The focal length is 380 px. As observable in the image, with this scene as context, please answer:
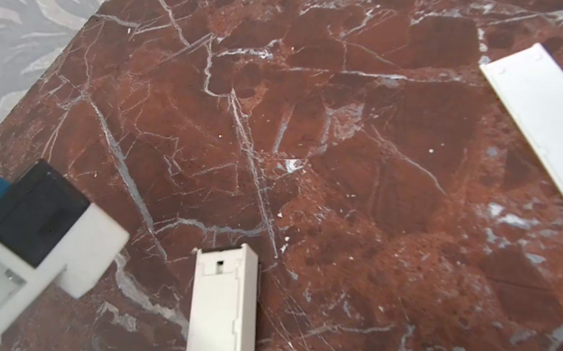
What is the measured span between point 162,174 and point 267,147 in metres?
0.085

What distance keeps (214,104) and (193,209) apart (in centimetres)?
8.7

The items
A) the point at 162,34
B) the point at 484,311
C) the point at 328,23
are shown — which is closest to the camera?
the point at 484,311

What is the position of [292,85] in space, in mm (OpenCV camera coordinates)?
(6, -59, 278)

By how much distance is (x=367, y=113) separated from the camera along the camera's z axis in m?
0.243

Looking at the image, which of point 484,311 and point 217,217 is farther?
point 217,217

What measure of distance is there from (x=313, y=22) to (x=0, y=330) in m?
0.274

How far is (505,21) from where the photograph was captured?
24.4cm

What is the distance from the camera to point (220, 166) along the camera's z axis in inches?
10.31

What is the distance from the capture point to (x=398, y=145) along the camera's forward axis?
0.737ft

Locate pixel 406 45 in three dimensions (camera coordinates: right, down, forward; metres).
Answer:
(0.078, -0.077, 0.260)

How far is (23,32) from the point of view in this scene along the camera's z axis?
48.1 centimetres

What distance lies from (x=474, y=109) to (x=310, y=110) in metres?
0.093

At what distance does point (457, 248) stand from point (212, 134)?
0.572 feet

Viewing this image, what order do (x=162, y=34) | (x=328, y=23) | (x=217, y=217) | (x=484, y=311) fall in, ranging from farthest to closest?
(x=162, y=34) > (x=328, y=23) > (x=217, y=217) > (x=484, y=311)

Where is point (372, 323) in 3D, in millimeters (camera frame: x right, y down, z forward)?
(41, 65, 179)

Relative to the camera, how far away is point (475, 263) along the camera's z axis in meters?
0.180

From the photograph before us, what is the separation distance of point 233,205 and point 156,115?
0.126 metres

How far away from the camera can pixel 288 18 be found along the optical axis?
319mm

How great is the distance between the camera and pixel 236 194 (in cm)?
24.5

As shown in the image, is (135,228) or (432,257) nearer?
(432,257)

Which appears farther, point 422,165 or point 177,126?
point 177,126

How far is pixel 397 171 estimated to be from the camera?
0.708 ft
